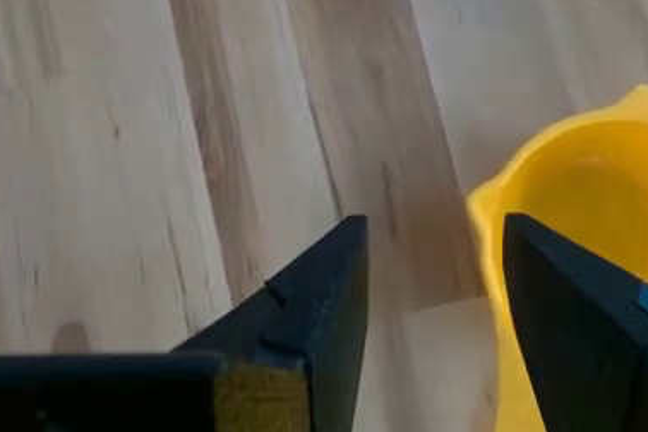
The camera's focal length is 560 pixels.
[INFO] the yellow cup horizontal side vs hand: Right.
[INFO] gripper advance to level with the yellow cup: 6.9 centimeters.
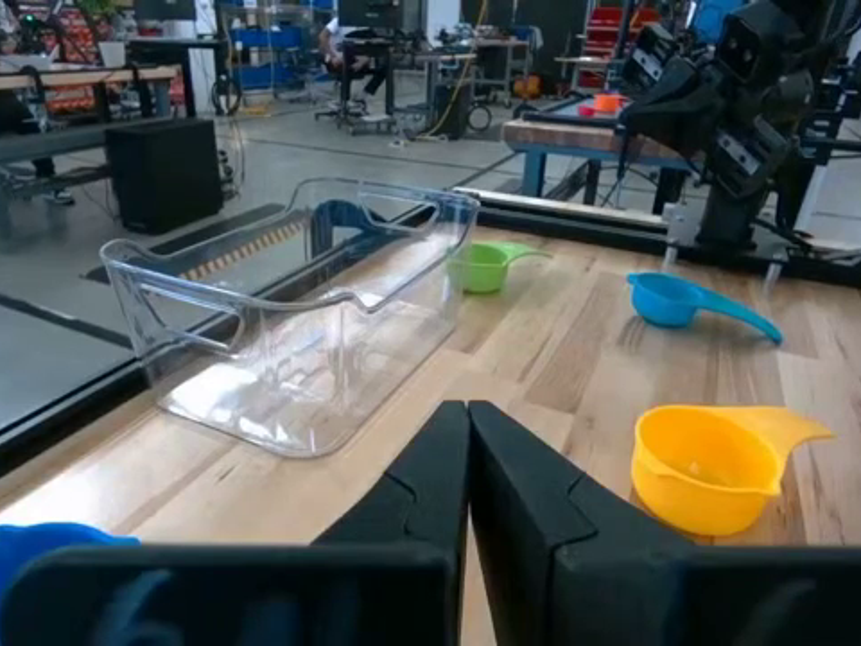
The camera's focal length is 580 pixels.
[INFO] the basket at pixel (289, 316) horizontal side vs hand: Left.
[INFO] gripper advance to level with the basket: 19.7 centimeters.
